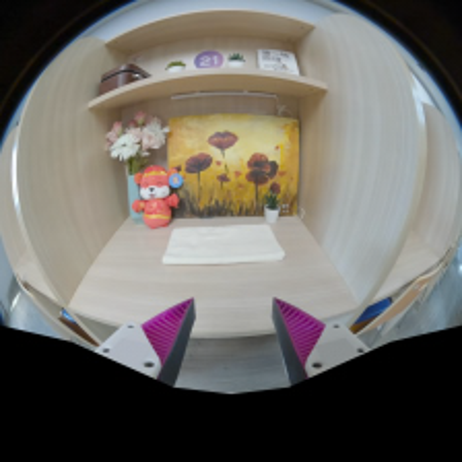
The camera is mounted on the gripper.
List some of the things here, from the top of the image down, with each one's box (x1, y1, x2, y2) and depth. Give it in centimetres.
pink and white flowers: [105, 111, 169, 175], 48.7 cm
yellow flower painting: [167, 113, 299, 217], 61.8 cm
red plush toy: [132, 165, 179, 229], 58.4 cm
light blue vase: [128, 175, 142, 223], 58.0 cm
small potted plant: [264, 182, 280, 223], 63.6 cm
folded white cloth: [163, 225, 285, 264], 52.5 cm

